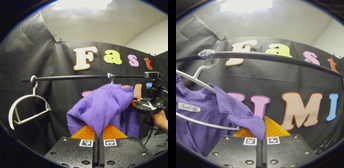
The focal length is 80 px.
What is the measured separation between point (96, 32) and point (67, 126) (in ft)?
7.442

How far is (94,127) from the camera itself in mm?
97

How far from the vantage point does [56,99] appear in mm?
623

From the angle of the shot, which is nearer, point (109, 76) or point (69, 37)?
point (109, 76)

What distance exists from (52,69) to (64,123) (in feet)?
1.889

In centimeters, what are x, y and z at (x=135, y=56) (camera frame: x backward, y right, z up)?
(-82.1, 72.4, 47.2)

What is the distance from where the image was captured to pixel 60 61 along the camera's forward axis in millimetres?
745

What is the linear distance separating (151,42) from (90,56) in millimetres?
1647

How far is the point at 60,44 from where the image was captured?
807 mm

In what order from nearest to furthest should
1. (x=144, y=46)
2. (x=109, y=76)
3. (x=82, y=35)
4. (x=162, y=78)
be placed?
1. (x=109, y=76)
2. (x=162, y=78)
3. (x=144, y=46)
4. (x=82, y=35)

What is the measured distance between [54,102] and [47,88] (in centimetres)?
15.0

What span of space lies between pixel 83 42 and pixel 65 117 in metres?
0.981

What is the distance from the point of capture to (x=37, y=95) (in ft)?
1.504

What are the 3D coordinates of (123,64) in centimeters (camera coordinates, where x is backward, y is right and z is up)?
(-76.7, 45.6, 27.6)

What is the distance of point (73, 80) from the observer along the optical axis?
0.713 metres

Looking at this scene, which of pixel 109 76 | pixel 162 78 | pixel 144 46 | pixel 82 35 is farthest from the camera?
pixel 82 35

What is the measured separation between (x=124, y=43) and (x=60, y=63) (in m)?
2.307

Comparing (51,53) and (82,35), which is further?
(82,35)

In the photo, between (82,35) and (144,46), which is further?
(82,35)

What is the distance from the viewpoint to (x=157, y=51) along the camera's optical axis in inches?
32.38

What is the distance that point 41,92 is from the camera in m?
0.510

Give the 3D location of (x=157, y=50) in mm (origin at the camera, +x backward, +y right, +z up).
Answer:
(-818, 1455, 841)

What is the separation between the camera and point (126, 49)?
2.757 ft
